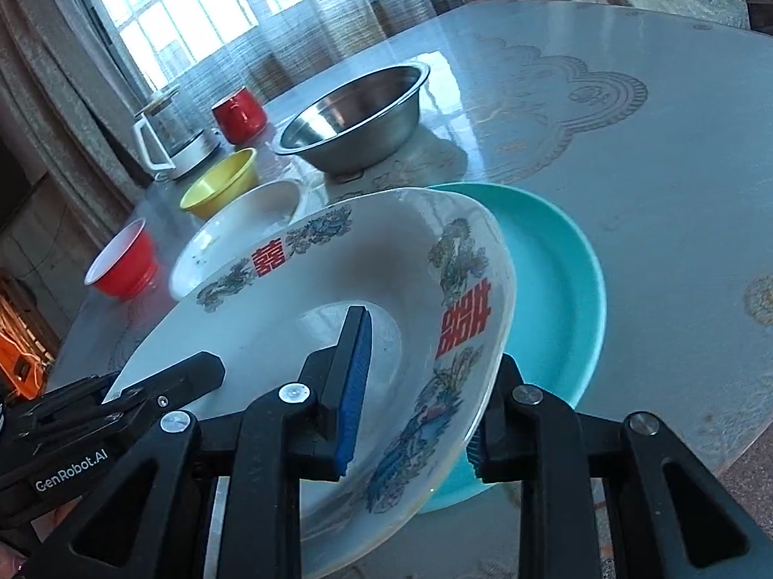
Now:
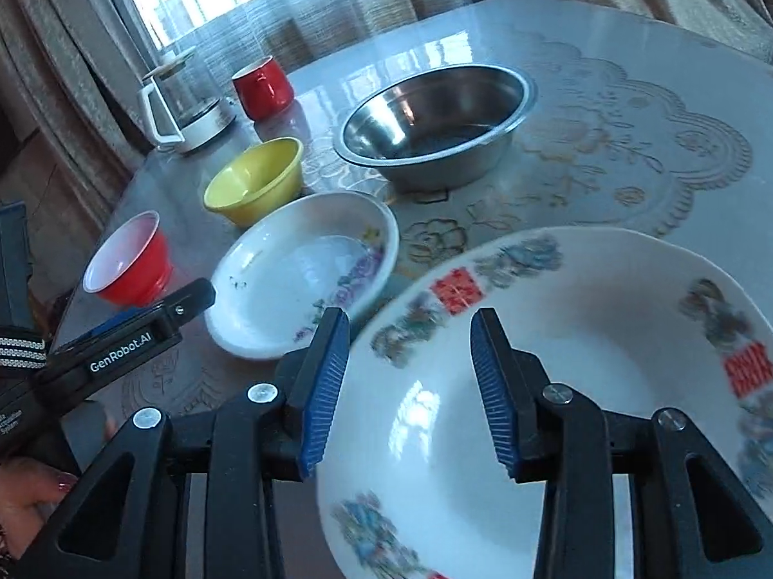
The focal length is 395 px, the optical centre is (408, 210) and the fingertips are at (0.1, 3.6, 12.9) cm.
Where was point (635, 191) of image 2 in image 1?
[517, 143]
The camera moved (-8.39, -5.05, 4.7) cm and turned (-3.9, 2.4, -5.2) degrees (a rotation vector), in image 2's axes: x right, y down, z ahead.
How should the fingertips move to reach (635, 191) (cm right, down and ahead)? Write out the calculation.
In image 1: (517, 143)
Lens distortion: too large to triangulate
Depth by eye ≈ 24.7 cm
Right of the camera ≈ 16.1 cm
Down from the camera ≈ -1.4 cm
From the fingertips = (right, down, depth) - fingertips = (16.1, -1.4, 24.7) - (0.1, 3.6, 12.9) = (16.0, -5.0, 11.8) cm
Between the fingers? no
